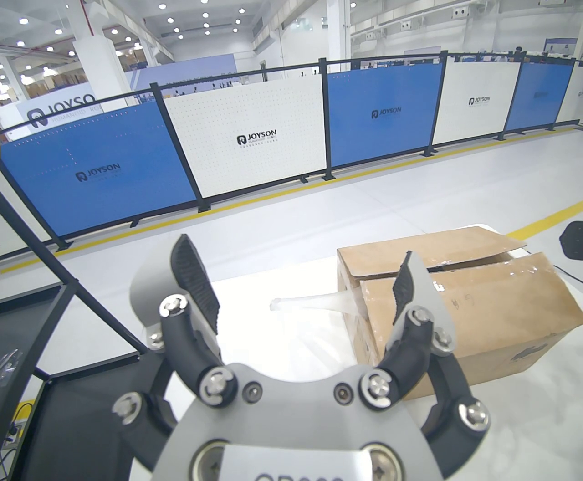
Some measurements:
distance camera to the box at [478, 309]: 1 foot
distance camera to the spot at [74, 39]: 11 feet
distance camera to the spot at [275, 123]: 7 feet
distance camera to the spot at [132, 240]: 7 feet
